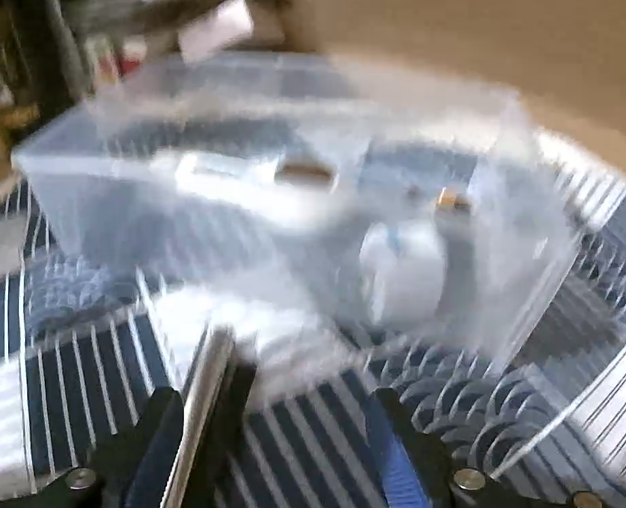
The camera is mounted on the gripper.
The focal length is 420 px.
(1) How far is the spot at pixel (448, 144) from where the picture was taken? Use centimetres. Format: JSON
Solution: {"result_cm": 31.2}
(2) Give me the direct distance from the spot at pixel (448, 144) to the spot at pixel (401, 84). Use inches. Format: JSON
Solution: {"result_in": 3.0}
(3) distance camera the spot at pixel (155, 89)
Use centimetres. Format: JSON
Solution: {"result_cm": 28.2}
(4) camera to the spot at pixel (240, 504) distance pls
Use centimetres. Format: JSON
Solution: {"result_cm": 12.8}
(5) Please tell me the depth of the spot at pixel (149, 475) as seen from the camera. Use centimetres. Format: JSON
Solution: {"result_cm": 7.2}
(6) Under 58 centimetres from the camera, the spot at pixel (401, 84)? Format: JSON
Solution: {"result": true}
